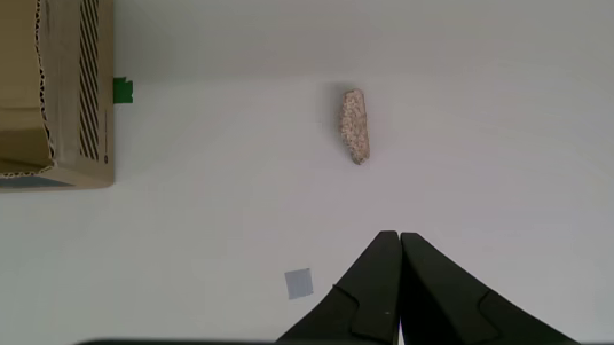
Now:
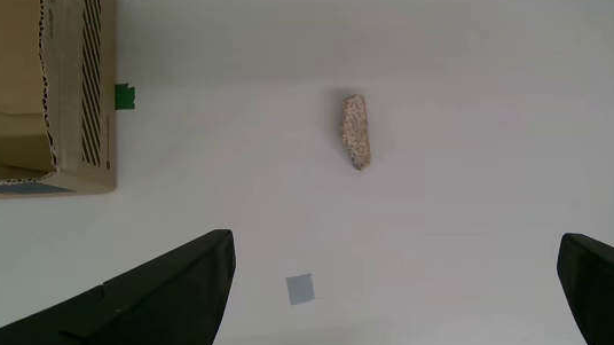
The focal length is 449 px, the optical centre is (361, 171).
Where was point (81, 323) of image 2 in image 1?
on the gripper
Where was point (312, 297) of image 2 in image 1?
[310, 291]
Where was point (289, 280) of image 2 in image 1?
[287, 275]
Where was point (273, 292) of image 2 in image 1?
[271, 287]
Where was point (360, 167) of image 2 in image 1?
[359, 162]
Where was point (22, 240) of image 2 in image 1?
[20, 234]
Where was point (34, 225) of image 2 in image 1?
[32, 219]
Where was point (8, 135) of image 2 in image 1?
[5, 129]
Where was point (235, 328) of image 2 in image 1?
[233, 323]
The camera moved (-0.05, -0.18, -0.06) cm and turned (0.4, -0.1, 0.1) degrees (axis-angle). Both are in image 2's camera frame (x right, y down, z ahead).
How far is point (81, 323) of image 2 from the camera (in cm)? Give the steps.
Same point in image 1: it moves with the camera, so can't triangulate
Depth ~ 6.2 cm
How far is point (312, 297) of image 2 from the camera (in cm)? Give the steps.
Same point in image 1: (310, 291)
Lens distortion: small
With the camera's turn undone = (310, 291) rotated by (-0.4, 0.1, -0.1) degrees = (311, 294)
Disparity in y = 294 - 297 = -3 px, too small to triangulate
Depth ~ 41.0 cm
